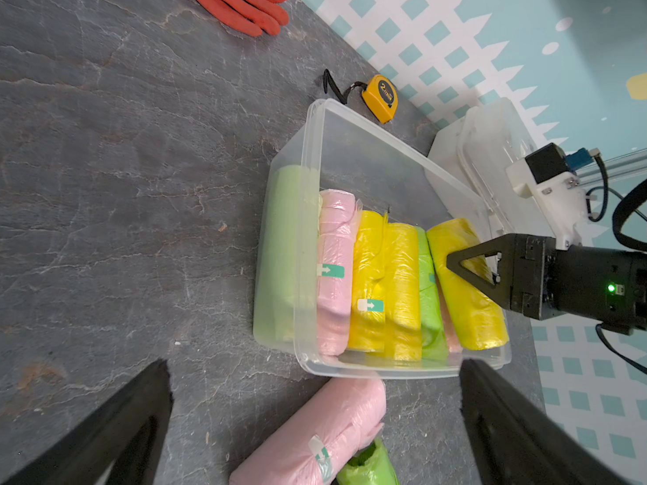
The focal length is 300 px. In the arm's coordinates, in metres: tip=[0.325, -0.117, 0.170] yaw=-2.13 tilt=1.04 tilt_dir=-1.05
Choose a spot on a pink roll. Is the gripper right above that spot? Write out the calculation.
Pink roll: pixel (338, 423)
Going straight down, the gripper lands at: (174, 360)
Gap right in the image ~ 0.118 m
Gap up in the image ~ -0.043 m
Image right, in the arm's axes = (cos(yaw), sin(yaw)) = (cos(-2.13), sin(-2.13)) = (-0.531, -0.848)
Image up, in the arm's axes = (-sin(yaw), cos(yaw)) = (0.848, -0.531)
Move = gap right * image right + gap up * image up = 0.118 * (-0.531, -0.848) + (-0.043) * (0.848, -0.531) = (-0.099, -0.077) m
Target = tip + move = (0.325, -0.117) + (-0.099, -0.077) = (0.226, -0.194) m
Distance to move = sqrt((-0.099)**2 + (-0.077)**2) = 0.125 m
Lined up (within 0.02 m)? 0.125 >= 0.02, so no
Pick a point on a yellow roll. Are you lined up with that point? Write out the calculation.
Yellow roll: pixel (367, 268)
Going straight down, the gripper lands at: (174, 360)
Gap right in the image ~ 0.154 m
Gap up in the image ~ 0.075 m
Image right, in the arm's axes = (cos(yaw), sin(yaw)) = (cos(-2.13), sin(-2.13)) = (-0.531, -0.848)
Image up, in the arm's axes = (-sin(yaw), cos(yaw)) = (0.848, -0.531)
Move = gap right * image right + gap up * image up = 0.154 * (-0.531, -0.848) + 0.075 * (0.848, -0.531) = (-0.018, -0.170) m
Target = tip + move = (0.325, -0.117) + (-0.018, -0.170) = (0.307, -0.287) m
Distance to move = sqrt((-0.018)**2 + (-0.170)**2) = 0.171 m
Lined up (within 0.02 m)? 0.171 >= 0.02, so no
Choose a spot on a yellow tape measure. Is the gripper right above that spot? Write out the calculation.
Yellow tape measure: pixel (379, 95)
Going straight down, the gripper lands at: (174, 360)
Gap right in the image ~ 0.222 m
Gap up in the image ~ 0.325 m
Image right, in the arm's axes = (cos(yaw), sin(yaw)) = (cos(-2.13), sin(-2.13)) = (-0.531, -0.848)
Image up, in the arm's axes = (-sin(yaw), cos(yaw)) = (0.848, -0.531)
Move = gap right * image right + gap up * image up = 0.222 * (-0.531, -0.848) + 0.325 * (0.848, -0.531) = (0.158, -0.361) m
Target = tip + move = (0.325, -0.117) + (0.158, -0.361) = (0.483, -0.478) m
Distance to move = sqrt(0.158**2 + (-0.361)**2) = 0.394 m
Lined up (within 0.02 m)? 0.394 >= 0.02, so no
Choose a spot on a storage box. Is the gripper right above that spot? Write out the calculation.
Storage box: pixel (344, 139)
Going straight down, the gripper lands at: (174, 360)
Gap right in the image ~ 0.097 m
Gap up in the image ~ 0.173 m
Image right, in the arm's axes = (cos(yaw), sin(yaw)) = (cos(-2.13), sin(-2.13)) = (-0.531, -0.848)
Image up, in the arm's axes = (-sin(yaw), cos(yaw)) = (0.848, -0.531)
Move = gap right * image right + gap up * image up = 0.097 * (-0.531, -0.848) + 0.173 * (0.848, -0.531) = (0.095, -0.174) m
Target = tip + move = (0.325, -0.117) + (0.095, -0.174) = (0.420, -0.291) m
Distance to move = sqrt(0.095**2 + (-0.174)**2) = 0.198 m
Lined up (within 0.02 m)? 0.198 >= 0.02, so no
